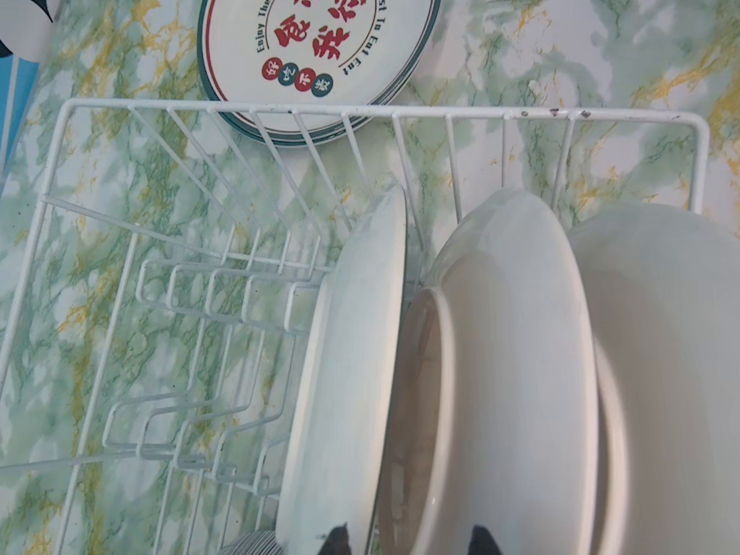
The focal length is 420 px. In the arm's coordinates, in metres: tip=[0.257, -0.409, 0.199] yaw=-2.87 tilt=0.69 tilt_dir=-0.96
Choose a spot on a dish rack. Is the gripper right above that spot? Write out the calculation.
Dish rack: at (227, 261)
Spot straight below the gripper: (434, 505)
Offset right in the picture ≈ -0.196 m
Offset up in the picture ≈ 0.128 m
Picture right, in the arm's axes = (cos(yaw), sin(yaw)) = (cos(-2.87), sin(-2.87)) = (-0.963, -0.268)
Picture up, in the arm's axes = (-sin(yaw), cos(yaw)) = (0.268, -0.963)
Move = offset right * picture right + offset up * picture up = -0.196 * (-0.963, -0.268) + 0.128 * (0.268, -0.963) = (0.223, -0.071) m
Goal = tip + move = (0.257, -0.409) + (0.223, -0.071) = (0.480, -0.480) m
Distance to move = sqrt(0.223^2 + (-0.071)^2) = 0.234 m
Lined up (within 0.02 m)? 0.234 >= 0.02, so no
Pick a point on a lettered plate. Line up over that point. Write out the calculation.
Lettered plate: at (314, 32)
Spot straight below the gripper: (434, 505)
Offset right in the picture ≈ -0.114 m
Offset up in the picture ≈ 0.288 m
Picture right, in the arm's axes = (cos(yaw), sin(yaw)) = (cos(-2.87), sin(-2.87)) = (-0.963, -0.268)
Picture up, in the arm's axes = (-sin(yaw), cos(yaw)) = (0.268, -0.963)
Move = offset right * picture right + offset up * picture up = -0.114 * (-0.963, -0.268) + 0.288 * (0.268, -0.963) = (0.187, -0.247) m
Goal = tip + move = (0.257, -0.409) + (0.187, -0.247) = (0.444, -0.656) m
Distance to move = sqrt(0.187^2 + (-0.247)^2) = 0.310 m
Lined up before moving (within 0.02 m)? 0.310 >= 0.02, so no
